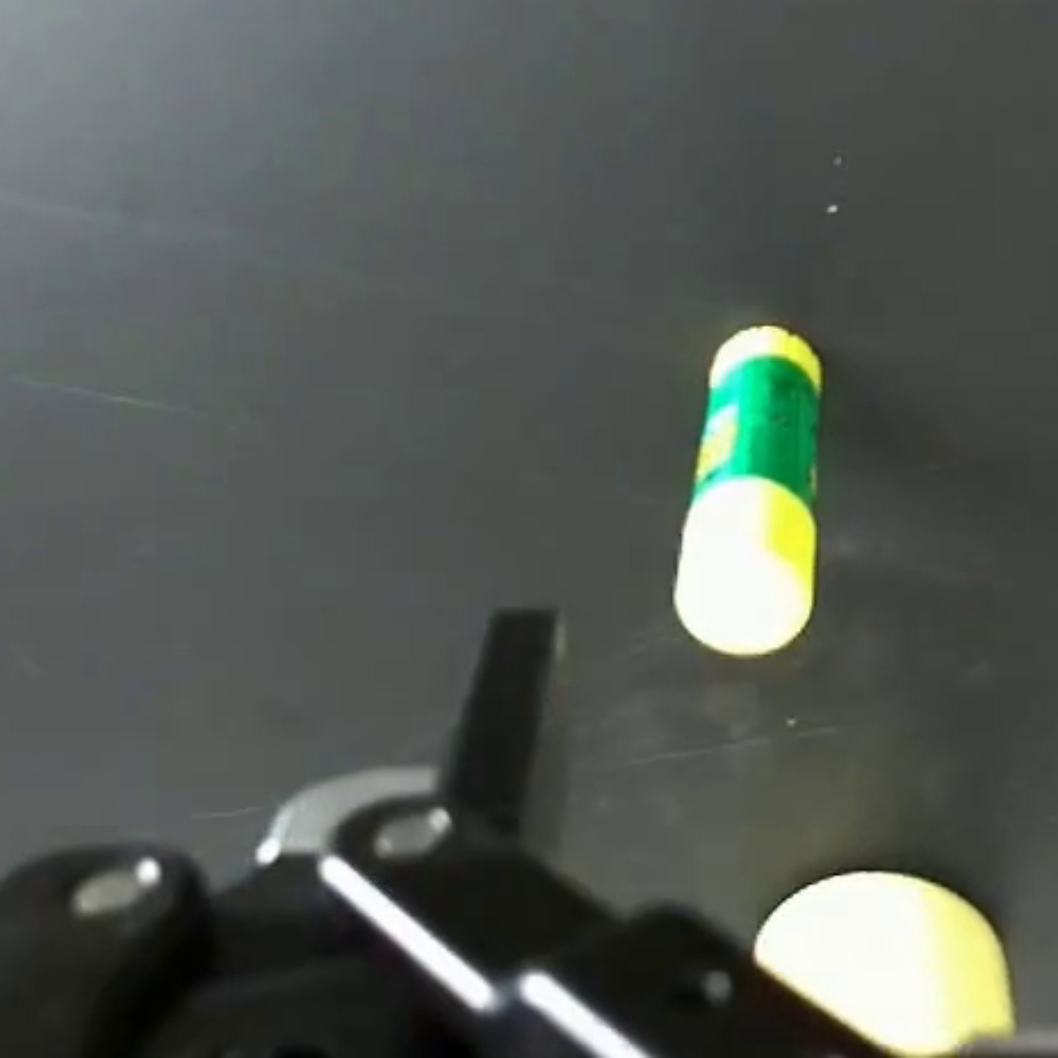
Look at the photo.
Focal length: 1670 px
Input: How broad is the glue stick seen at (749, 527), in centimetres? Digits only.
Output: 2.8
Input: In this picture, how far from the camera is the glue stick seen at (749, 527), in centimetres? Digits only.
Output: 38.2
